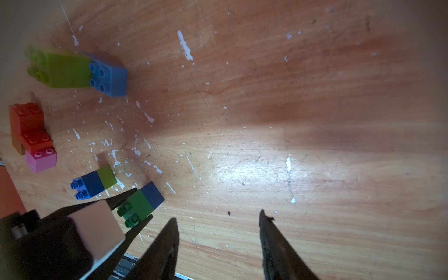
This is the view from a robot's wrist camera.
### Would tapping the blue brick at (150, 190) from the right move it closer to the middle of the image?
no

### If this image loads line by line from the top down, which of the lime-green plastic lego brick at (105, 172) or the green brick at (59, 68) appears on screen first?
the green brick

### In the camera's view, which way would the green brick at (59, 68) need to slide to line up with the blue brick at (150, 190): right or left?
right

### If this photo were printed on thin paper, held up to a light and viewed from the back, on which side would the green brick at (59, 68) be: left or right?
right

